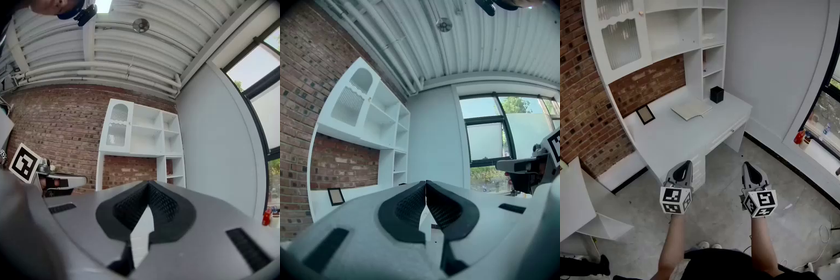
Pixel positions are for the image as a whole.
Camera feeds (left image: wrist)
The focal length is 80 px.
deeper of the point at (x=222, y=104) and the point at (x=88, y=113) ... the point at (x=88, y=113)
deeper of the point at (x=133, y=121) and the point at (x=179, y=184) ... the point at (x=133, y=121)
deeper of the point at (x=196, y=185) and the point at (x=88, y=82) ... the point at (x=88, y=82)
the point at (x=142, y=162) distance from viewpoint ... 113.9 centimetres
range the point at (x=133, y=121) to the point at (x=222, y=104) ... 125.8 centimetres
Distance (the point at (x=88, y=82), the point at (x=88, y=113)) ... 74.8 centimetres
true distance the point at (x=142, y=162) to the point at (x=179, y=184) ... 58.4 centimetres
